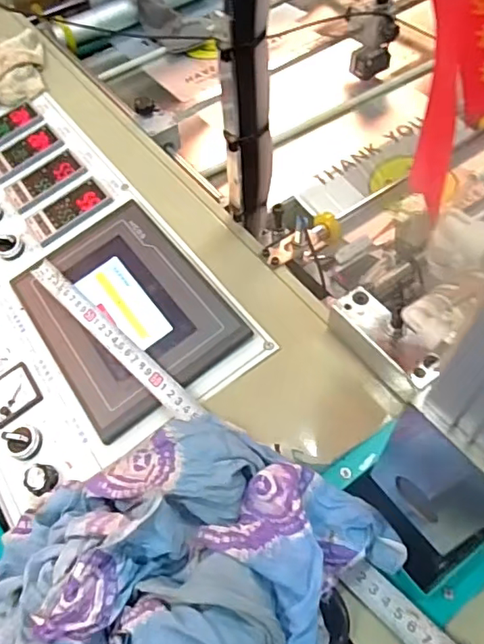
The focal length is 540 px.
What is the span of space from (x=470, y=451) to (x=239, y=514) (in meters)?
0.186

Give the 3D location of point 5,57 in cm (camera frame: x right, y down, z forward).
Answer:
(-32.3, -36.2, 70.2)

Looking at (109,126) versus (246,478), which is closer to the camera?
(246,478)

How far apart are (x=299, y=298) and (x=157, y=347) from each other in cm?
14.3

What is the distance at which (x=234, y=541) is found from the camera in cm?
34.4

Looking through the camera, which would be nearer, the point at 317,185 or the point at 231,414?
the point at 231,414

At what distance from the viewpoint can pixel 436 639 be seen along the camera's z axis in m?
0.363

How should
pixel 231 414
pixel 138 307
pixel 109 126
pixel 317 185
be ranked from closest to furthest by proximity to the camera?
pixel 231 414, pixel 138 307, pixel 109 126, pixel 317 185

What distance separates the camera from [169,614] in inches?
12.16

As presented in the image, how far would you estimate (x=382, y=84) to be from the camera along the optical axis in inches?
33.17

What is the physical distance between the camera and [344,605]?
371 mm

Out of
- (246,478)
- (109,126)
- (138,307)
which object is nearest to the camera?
(246,478)

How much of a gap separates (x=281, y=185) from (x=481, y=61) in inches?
16.90

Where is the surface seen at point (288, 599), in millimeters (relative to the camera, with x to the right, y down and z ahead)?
(27, 167, 335)

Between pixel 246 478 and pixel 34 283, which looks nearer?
pixel 246 478

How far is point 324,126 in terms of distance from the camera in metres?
0.812

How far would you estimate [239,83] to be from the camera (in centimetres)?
43.6

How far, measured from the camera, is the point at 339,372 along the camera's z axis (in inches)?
18.84

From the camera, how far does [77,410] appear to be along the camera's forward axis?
48.7cm

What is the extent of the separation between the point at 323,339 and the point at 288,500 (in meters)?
0.167

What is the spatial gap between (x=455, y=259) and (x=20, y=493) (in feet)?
1.307

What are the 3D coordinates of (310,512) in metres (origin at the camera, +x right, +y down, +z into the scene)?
(0.046, 0.129, 0.376)

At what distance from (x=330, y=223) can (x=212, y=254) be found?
20.6 centimetres
